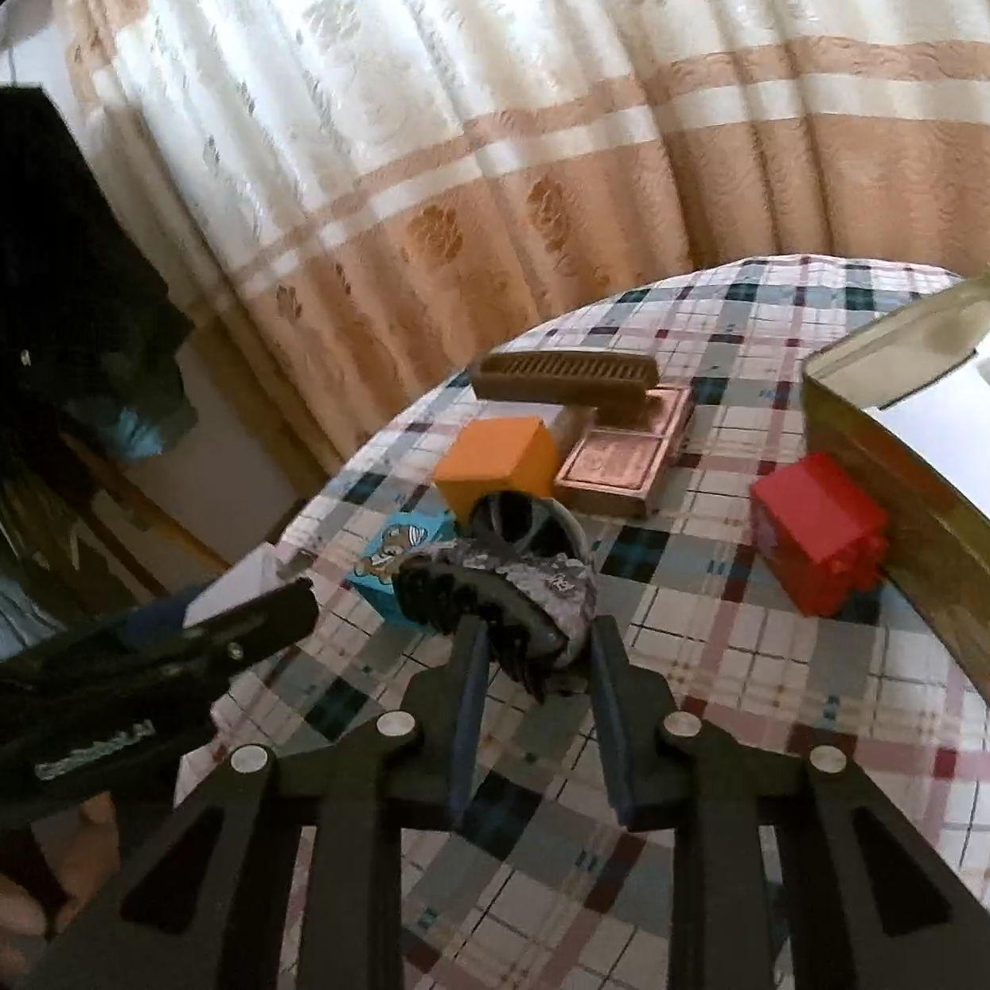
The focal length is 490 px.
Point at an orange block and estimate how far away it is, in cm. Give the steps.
Location: (494, 453)
Opposite edges: (433, 481), (555, 445)
Span in the image = sqrt((555 - 433)^2 + (481 - 445)^2) = 127 px
True span: about 5.3 cm
Distance = focal length * true span / span in the image = 490 * 5.3 / 127 = 20.4 cm
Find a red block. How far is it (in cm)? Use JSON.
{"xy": [816, 528], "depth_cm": 12.5}
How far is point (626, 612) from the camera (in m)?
0.167
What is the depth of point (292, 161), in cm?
49.8
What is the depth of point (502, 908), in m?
0.104
